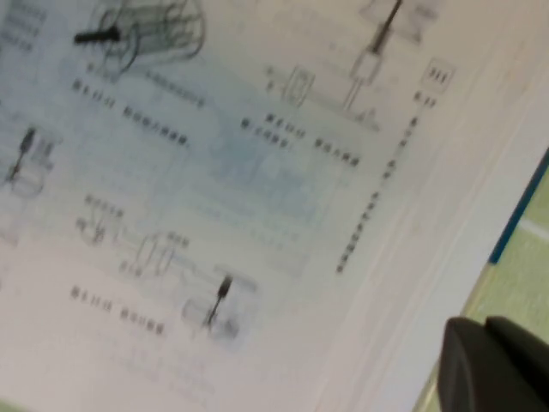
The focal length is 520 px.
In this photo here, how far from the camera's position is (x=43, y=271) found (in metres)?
0.172

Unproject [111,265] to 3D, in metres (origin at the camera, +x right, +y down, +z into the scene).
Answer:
(-0.053, 0.016, 0.171)

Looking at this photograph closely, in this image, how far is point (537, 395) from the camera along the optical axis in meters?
0.088

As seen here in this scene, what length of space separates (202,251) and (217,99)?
1.94 inches

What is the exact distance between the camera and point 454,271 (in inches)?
6.80

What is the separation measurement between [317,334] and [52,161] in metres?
0.103

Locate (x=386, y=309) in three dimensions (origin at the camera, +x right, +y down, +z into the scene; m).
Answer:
(0.038, 0.031, 0.174)

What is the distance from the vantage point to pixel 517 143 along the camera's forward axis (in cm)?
16.9

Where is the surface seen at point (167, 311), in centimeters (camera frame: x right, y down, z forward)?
(-3.5, 3.1, 17.3)

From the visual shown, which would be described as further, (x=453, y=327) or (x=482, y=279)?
(x=482, y=279)

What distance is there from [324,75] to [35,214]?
103 mm

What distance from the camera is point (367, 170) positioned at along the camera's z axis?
0.554 feet

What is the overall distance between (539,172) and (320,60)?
0.281ft

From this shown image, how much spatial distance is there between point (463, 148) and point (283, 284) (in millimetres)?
73

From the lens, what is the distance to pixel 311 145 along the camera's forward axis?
0.551 feet

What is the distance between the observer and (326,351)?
17.5 centimetres

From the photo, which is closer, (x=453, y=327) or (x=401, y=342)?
(x=453, y=327)

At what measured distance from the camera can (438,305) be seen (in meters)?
0.174

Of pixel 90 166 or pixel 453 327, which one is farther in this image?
pixel 90 166

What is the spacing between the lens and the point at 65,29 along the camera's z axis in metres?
0.166

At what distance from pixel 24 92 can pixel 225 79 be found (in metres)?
0.064
